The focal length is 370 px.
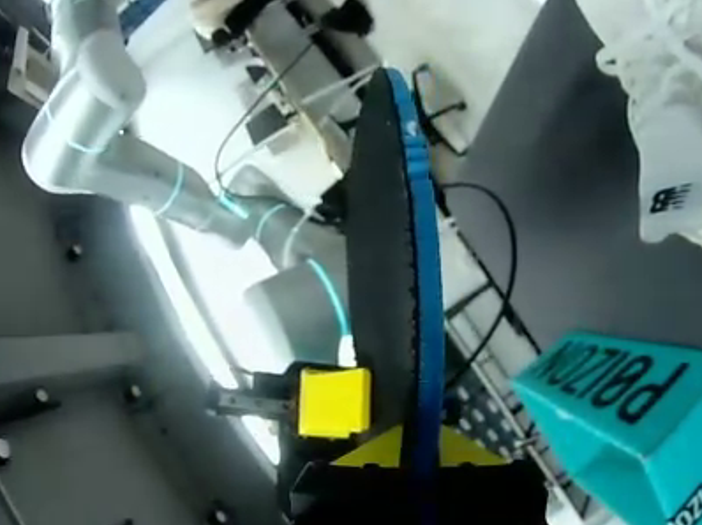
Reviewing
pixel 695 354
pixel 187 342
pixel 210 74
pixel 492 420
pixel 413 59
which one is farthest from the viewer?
pixel 210 74

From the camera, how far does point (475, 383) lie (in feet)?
8.682

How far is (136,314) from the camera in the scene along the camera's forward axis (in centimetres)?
305.1

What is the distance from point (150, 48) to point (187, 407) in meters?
4.263

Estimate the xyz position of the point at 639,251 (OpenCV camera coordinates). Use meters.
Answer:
(0.313, -0.018, 0.321)

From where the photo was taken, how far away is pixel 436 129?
247.5cm

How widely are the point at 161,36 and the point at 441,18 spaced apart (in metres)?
4.046

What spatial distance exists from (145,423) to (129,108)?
3.089 meters

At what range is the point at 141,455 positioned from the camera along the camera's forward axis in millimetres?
2319

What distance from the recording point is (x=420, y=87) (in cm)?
233.9

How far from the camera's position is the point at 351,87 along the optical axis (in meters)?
3.176

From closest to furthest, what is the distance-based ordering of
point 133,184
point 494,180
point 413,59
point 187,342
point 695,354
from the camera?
point 695,354 < point 133,184 < point 494,180 < point 413,59 < point 187,342

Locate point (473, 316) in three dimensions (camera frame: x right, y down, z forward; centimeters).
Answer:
(105.6, 46.6, 308.3)

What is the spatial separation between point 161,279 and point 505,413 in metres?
3.019

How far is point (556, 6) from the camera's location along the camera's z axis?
0.238 meters

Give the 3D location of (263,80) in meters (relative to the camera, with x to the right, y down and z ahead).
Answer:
(-0.903, -1.742, 3.232)

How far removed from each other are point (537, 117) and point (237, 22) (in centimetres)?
301.5

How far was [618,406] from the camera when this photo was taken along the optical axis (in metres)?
0.320

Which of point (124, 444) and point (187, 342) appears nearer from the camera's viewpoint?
point (124, 444)

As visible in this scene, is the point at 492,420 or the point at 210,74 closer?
the point at 492,420

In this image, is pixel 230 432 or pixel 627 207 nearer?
pixel 627 207

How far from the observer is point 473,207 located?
746 millimetres

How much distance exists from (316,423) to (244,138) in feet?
12.188
